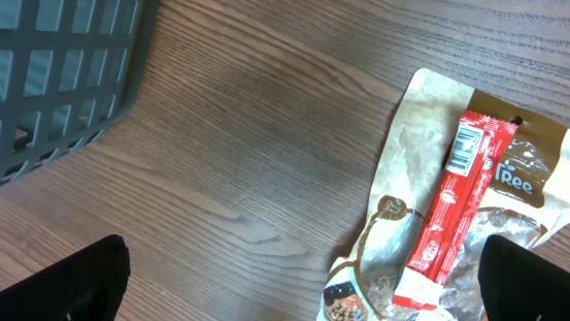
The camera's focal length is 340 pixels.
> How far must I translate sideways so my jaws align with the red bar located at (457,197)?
right 0.110 meters
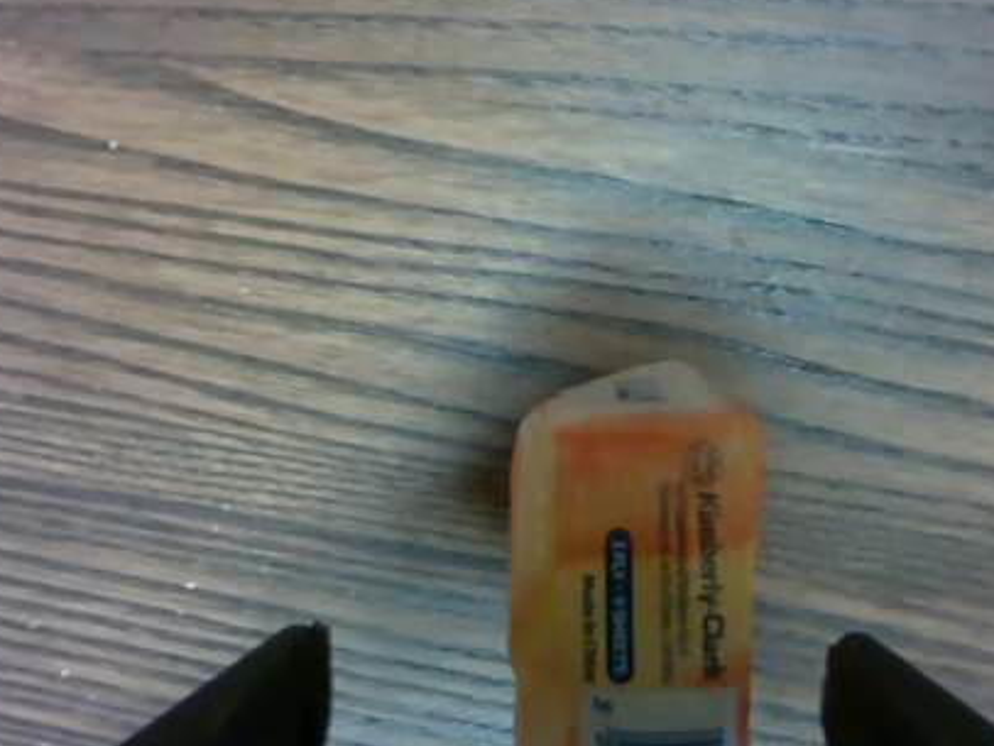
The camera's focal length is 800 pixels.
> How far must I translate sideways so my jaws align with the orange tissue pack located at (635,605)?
right 0.005 meters
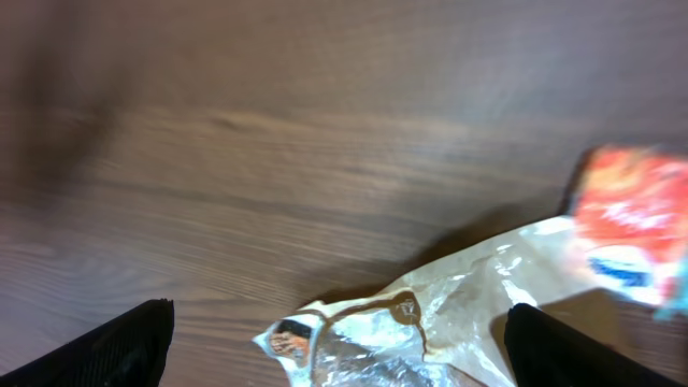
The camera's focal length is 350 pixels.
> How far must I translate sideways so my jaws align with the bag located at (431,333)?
right 0.058 meters
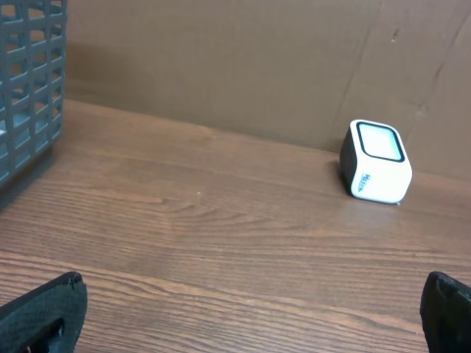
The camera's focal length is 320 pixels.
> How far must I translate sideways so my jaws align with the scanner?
right 0.194 meters
